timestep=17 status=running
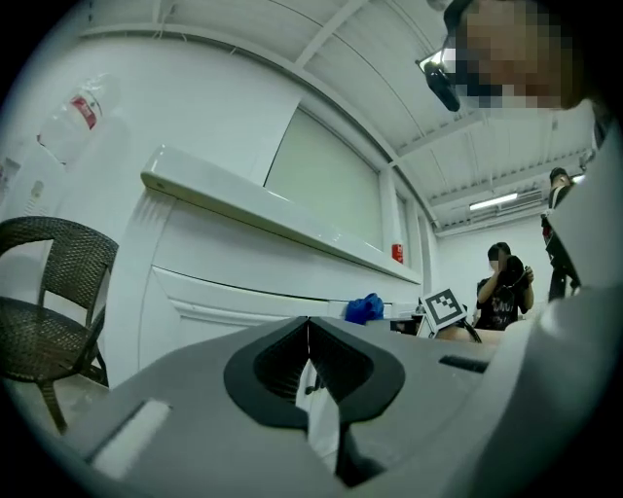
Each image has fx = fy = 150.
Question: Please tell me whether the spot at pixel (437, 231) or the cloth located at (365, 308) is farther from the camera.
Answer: spot at pixel (437, 231)

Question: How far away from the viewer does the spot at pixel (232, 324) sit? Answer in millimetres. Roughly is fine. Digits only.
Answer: 174

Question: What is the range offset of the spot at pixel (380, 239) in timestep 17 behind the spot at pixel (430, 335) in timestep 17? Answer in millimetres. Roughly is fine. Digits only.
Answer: 1562

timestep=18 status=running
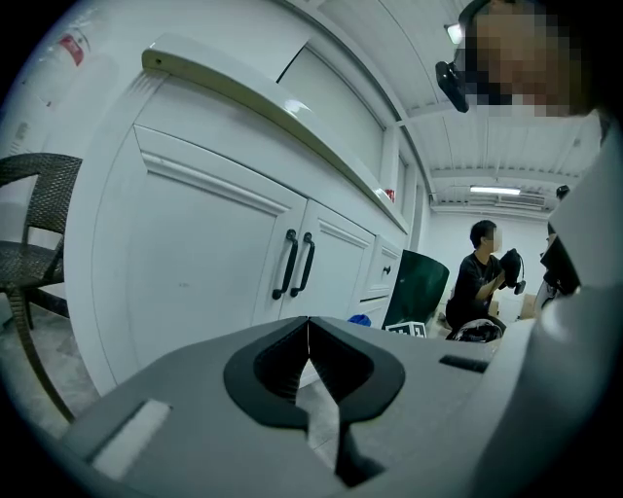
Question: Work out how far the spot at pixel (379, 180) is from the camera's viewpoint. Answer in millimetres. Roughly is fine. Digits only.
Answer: 1711

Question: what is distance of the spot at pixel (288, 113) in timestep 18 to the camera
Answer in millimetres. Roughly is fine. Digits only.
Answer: 180

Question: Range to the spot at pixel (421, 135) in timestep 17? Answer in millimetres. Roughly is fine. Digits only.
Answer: 1581

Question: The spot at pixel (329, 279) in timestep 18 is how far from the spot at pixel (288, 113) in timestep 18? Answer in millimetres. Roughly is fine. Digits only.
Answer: 339

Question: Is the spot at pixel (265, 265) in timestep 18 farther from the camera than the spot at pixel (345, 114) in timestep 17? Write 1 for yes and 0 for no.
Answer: 0

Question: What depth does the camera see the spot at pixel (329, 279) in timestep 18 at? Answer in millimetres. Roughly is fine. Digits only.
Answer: 342

